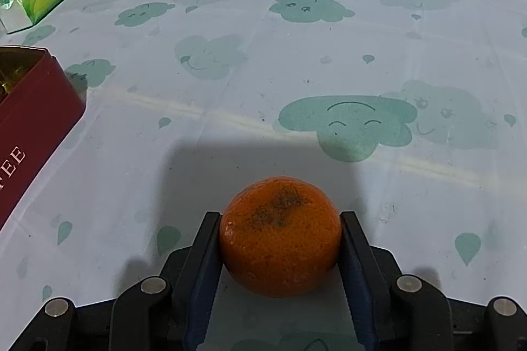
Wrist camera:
[request] I need the width of the orange at pixel column 280, row 232.
[reply] roughly 38 mm
[request] distance camera the orange at pixel column 280, row 232
[reply] roughly 96 mm
